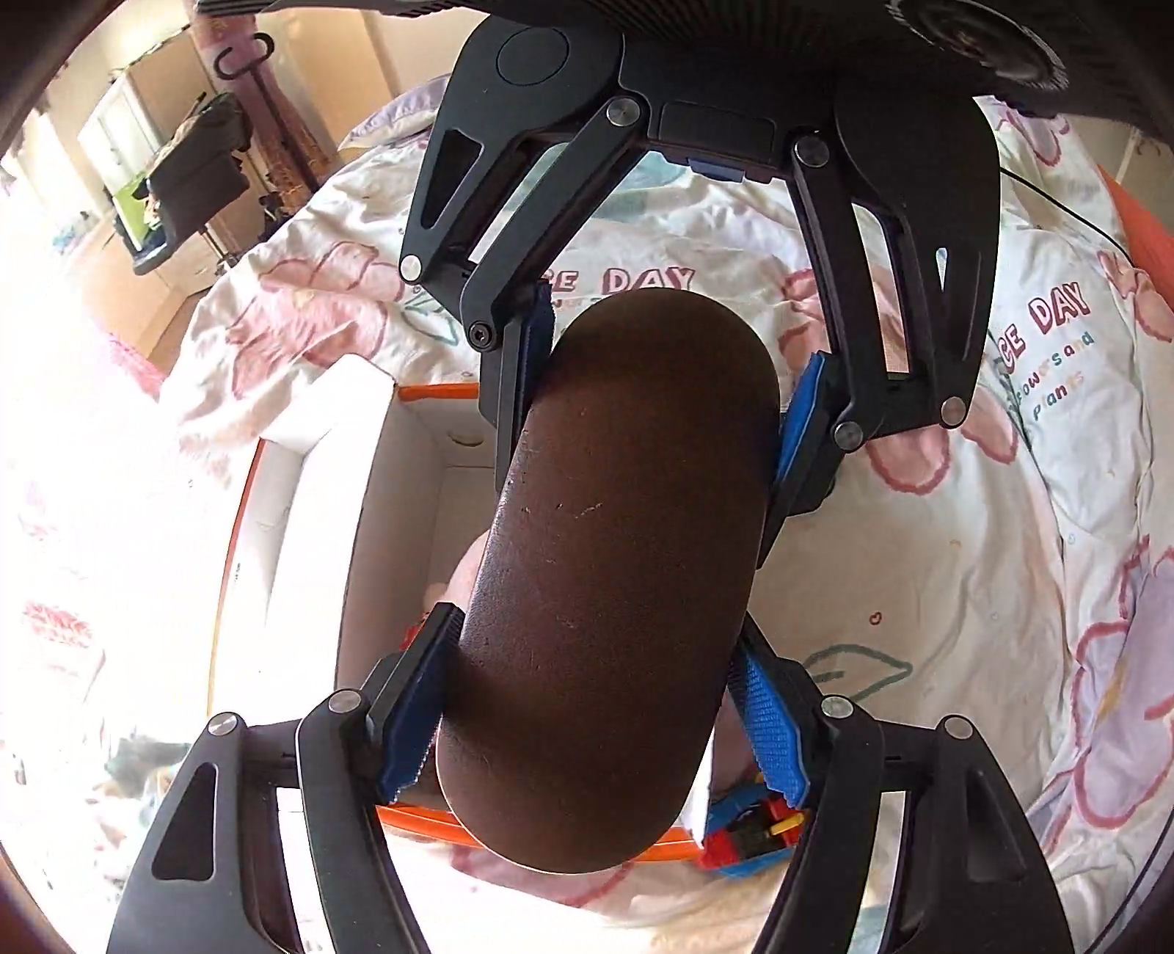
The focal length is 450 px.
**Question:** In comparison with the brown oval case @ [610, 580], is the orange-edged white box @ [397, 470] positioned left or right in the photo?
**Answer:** left

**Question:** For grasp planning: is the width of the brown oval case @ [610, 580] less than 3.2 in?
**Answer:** yes

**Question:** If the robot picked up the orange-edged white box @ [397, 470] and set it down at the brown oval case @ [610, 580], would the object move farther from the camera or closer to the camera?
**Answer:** closer

